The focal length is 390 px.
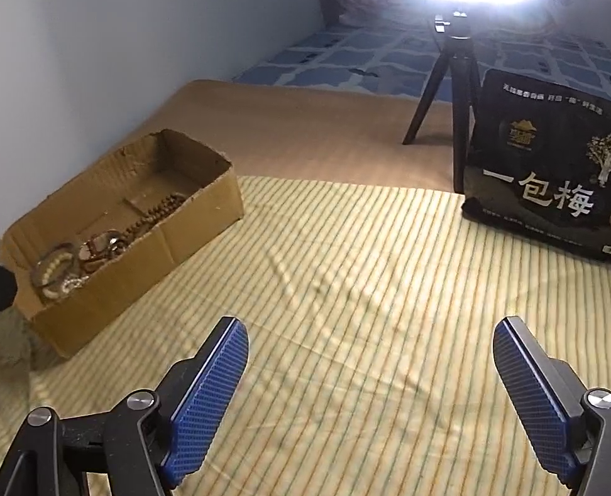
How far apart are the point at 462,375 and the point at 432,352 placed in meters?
0.03

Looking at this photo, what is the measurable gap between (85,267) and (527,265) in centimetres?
43.3

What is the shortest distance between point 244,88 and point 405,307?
564 mm

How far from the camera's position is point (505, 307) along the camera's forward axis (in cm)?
28.4

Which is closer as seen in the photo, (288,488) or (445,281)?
(288,488)

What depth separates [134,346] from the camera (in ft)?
1.02

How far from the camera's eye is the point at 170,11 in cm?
61.2

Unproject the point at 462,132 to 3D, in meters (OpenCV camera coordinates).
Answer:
(0.172, -0.128, 0.391)

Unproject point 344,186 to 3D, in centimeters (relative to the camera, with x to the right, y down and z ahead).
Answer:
(4.4, -6.9, 43.3)

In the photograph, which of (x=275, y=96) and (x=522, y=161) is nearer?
(x=522, y=161)

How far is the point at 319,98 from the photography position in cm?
63.0

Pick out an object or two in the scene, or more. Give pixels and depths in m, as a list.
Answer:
- cloth (410,304): 0.306 m

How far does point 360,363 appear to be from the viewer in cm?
27.5

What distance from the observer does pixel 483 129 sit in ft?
1.04

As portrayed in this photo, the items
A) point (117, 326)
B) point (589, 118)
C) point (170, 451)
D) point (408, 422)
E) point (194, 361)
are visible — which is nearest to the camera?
point (170, 451)

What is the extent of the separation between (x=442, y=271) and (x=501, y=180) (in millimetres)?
104

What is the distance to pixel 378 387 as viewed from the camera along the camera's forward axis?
10.17 inches

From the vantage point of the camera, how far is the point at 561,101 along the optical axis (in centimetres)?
26.8
